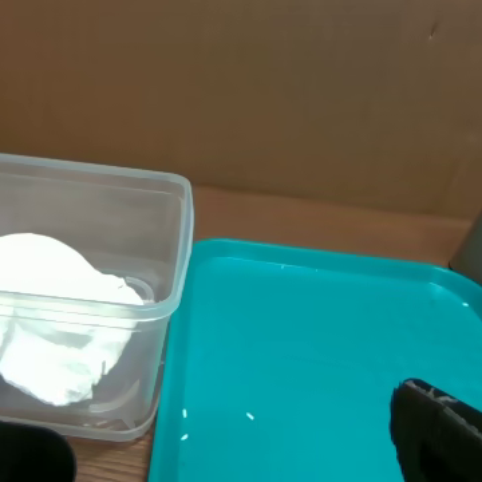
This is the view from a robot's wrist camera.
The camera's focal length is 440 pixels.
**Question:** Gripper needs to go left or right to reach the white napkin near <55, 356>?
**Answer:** left

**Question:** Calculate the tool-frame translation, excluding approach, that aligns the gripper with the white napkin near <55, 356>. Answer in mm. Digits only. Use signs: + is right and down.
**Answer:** [-81, 111]

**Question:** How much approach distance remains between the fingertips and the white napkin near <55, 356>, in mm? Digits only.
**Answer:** 140

